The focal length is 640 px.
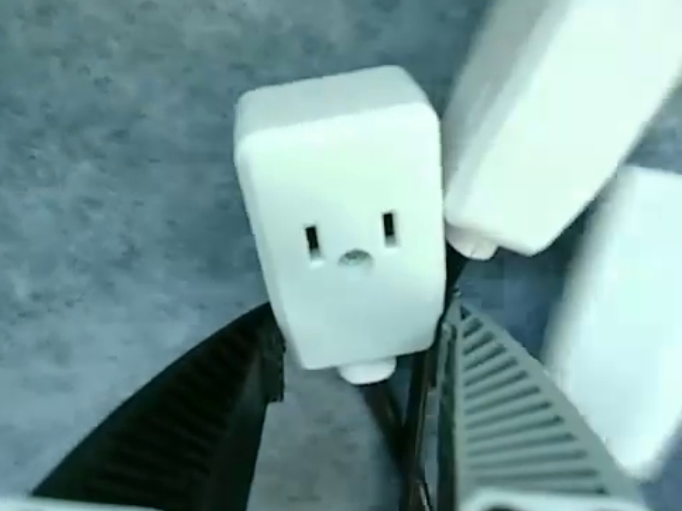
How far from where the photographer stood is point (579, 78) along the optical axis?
0.091m

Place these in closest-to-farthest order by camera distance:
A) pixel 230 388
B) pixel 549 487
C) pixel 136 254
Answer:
pixel 549 487, pixel 230 388, pixel 136 254

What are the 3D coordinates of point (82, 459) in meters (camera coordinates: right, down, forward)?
(-0.035, 0.027, 0.086)

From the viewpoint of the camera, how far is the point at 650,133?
0.117 metres

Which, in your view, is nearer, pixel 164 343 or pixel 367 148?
pixel 367 148

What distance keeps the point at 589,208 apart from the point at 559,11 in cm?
4.4

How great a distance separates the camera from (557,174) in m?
0.098

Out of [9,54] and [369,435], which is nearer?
[9,54]

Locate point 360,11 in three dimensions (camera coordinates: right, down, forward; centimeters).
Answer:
(0.3, -4.2, 11.0)

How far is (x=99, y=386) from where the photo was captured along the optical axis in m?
0.132

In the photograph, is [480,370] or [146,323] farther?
[146,323]

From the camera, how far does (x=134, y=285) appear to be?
125 millimetres

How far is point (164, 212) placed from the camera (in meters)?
0.121

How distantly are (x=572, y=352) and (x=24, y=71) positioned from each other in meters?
0.110

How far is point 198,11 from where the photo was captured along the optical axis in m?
0.109

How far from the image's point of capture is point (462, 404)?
97 mm

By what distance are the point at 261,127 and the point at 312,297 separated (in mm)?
31

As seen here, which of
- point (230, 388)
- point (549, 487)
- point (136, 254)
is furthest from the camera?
point (136, 254)

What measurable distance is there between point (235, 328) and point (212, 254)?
0.017 meters

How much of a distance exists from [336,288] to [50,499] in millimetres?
52

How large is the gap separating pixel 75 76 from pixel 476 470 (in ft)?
0.305

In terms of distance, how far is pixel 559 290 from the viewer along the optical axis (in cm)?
12.7

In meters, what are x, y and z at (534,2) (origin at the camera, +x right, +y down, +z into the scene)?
(0.028, -0.036, 0.092)
